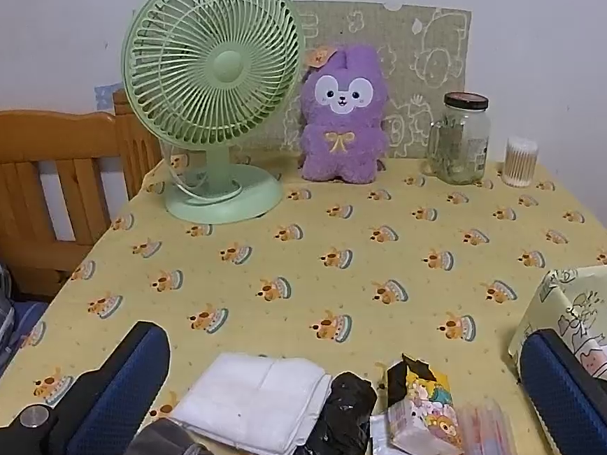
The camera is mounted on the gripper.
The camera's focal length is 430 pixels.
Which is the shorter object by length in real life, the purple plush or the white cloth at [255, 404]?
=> the white cloth
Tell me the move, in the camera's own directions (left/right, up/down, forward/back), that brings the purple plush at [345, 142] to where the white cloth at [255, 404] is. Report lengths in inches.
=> left: 2 inches, down: 9 inches, back: 16 inches
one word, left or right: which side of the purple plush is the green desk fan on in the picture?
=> left
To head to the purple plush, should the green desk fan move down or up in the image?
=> down
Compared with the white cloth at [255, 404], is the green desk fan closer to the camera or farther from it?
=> farther
